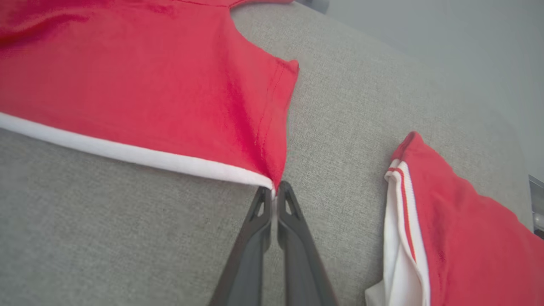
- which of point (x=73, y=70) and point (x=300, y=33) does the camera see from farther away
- point (x=300, y=33)
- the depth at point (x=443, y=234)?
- 5.3 in
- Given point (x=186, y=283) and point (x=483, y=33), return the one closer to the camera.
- point (x=186, y=283)
